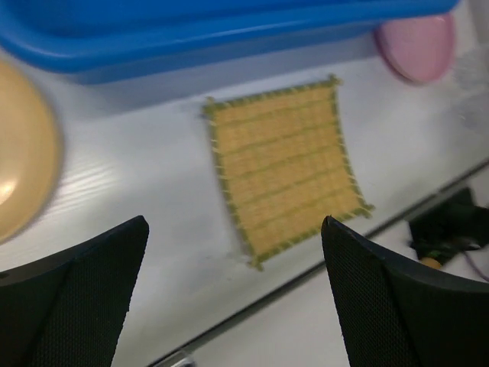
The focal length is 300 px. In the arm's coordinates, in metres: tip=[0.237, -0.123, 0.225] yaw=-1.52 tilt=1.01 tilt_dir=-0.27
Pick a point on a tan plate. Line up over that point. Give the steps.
Tan plate: at (29, 137)
Going straight down, the gripper lands at: (156, 208)
Error right in the image ≈ -0.124 m
Error up in the image ≈ 0.069 m
Image right, in the arm's axes = (cos(yaw), sin(yaw)) = (cos(-1.52), sin(-1.52)) = (0.051, -0.999)
Image up, in the arm's axes = (-sin(yaw), cos(yaw)) = (0.999, 0.051)
Move = error right × image right + error up × image up = -0.124 × (0.051, -0.999) + 0.069 × (0.999, 0.051) = (0.063, 0.127) m
Target = tip + move = (0.237, -0.123) + (0.063, 0.127) = (0.300, 0.004) m
Length of the move = √(0.063² + 0.127²) = 0.142 m
Lined up before the move (within 0.02 m)? 0.142 ≥ 0.02, so no
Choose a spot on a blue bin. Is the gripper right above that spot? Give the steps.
Blue bin: at (124, 38)
Going straight down, the gripper lands at: (156, 208)
Error right in the image ≈ -0.048 m
Error up in the image ≈ 0.118 m
Image right, in the arm's axes = (cos(yaw), sin(yaw)) = (cos(-1.52), sin(-1.52)) = (0.051, -0.999)
Image up, in the arm's axes = (-sin(yaw), cos(yaw)) = (0.999, 0.051)
Move = error right × image right + error up × image up = -0.048 × (0.051, -0.999) + 0.118 × (0.999, 0.051) = (0.115, 0.054) m
Target = tip + move = (0.237, -0.123) + (0.115, 0.054) = (0.352, -0.069) m
Length of the move = √(0.115² + 0.054²) = 0.127 m
Lined up (within 0.02 m)? 0.127 ≥ 0.02, so no
